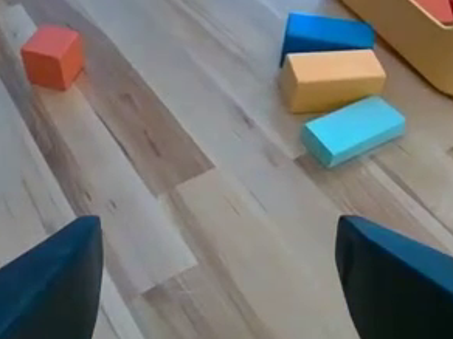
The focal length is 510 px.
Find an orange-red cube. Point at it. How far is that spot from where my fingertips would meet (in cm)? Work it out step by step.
Where the fingertips would meet: at (227, 236), depth: about 10.9 cm
Orange-red cube: at (53, 47), depth: about 33.5 cm
Forward = object depth - fingertip depth = 33.5 - 10.9 = 22.6 cm
Right of the fingertips: about -9.4 cm
Down from the fingertips: about -8.8 cm
Distance = sqrt(forward^2 + right^2 + down^2) = sqrt(22.6^2 + (-9.4)^2 + (-8.8)^2) = 26.0 cm
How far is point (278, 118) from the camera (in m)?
0.34
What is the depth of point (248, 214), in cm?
28.7
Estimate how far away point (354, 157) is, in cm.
31.7
